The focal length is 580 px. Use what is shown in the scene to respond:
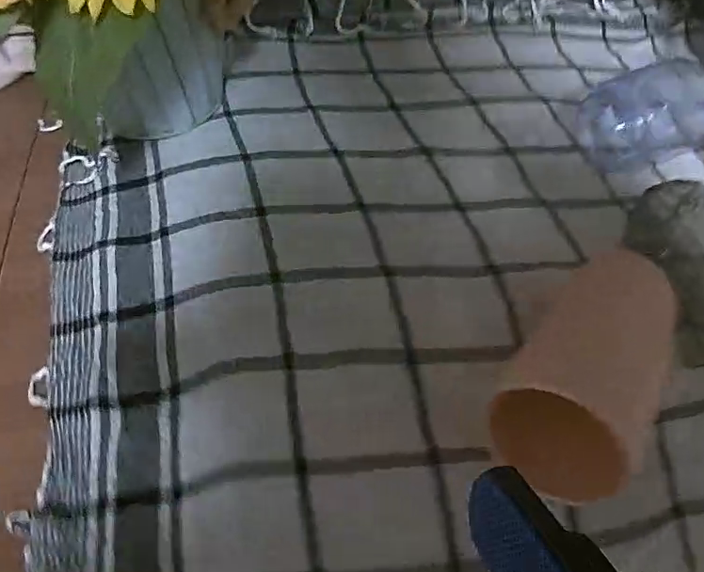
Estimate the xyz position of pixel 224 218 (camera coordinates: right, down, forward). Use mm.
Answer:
(-75, -40, 336)

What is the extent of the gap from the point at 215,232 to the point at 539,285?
18.8cm

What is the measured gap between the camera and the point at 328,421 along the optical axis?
262mm

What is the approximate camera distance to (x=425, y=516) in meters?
0.238

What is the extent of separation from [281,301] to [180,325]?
0.054 metres

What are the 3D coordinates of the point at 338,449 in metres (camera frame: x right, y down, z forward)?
(-0.005, 0.073, 0.255)

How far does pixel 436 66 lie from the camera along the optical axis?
44.5 centimetres

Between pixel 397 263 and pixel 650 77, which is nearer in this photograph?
pixel 397 263

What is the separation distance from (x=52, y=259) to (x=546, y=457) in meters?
0.293

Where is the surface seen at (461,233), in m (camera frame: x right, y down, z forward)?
(0.065, -0.030, 0.335)

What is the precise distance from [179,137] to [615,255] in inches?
11.49

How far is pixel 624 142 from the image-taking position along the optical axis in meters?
0.350

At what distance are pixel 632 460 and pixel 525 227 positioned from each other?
174 mm

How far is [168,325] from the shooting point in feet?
0.952

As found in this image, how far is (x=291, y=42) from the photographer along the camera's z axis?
46.0 centimetres

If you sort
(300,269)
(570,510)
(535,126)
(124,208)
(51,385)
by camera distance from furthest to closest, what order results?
1. (535,126)
2. (124,208)
3. (300,269)
4. (51,385)
5. (570,510)

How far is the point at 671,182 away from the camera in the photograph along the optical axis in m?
0.301

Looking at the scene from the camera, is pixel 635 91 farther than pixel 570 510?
Yes

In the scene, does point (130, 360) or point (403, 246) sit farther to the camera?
point (403, 246)

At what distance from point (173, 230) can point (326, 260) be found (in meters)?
0.094

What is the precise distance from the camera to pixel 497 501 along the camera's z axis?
0.103 m

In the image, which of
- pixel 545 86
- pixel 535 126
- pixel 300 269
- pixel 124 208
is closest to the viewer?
pixel 300 269

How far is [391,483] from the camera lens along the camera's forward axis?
9.70 inches
